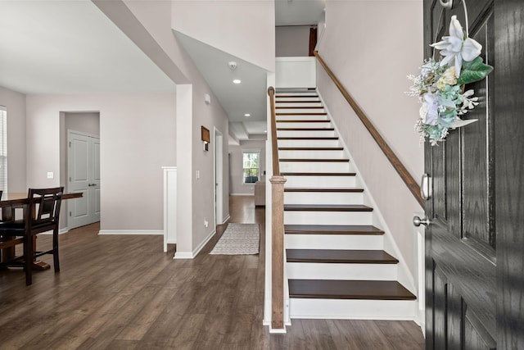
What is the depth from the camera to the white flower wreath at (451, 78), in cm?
75.7
